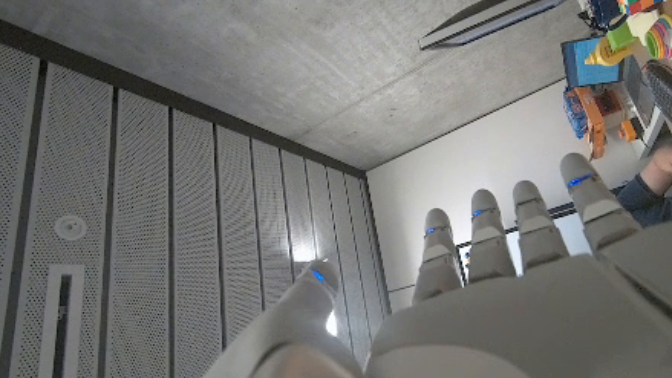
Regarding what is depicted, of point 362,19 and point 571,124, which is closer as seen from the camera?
point 362,19

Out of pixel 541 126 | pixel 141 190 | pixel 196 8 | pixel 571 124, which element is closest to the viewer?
pixel 196 8

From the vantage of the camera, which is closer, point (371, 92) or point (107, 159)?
point (107, 159)

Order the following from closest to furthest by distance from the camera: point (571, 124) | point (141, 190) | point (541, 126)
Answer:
1. point (141, 190)
2. point (571, 124)
3. point (541, 126)

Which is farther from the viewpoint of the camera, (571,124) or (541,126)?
(541,126)

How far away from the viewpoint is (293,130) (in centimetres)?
203.0

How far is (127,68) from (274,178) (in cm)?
74.6

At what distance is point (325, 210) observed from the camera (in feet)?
7.042

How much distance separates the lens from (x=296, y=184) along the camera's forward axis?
2026mm

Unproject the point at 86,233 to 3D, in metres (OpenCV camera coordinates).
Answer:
(-0.766, 0.129, 1.217)

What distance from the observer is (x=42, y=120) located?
123.5cm

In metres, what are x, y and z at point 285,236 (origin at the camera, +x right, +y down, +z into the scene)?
(-0.245, 0.228, 1.838)

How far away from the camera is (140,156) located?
4.654 ft

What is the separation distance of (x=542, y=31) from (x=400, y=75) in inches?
28.34

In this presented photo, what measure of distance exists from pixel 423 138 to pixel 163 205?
5.272ft

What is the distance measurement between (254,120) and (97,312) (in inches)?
40.79

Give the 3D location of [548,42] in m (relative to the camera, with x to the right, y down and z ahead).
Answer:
(1.087, -0.691, 1.579)

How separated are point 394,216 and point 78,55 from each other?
1812 mm

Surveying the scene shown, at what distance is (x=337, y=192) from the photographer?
91.18 inches

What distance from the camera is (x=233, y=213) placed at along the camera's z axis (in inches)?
64.73

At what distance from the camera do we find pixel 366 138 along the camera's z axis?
7.303ft

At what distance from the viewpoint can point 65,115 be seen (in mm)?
1285

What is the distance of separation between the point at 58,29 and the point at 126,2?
0.259 m
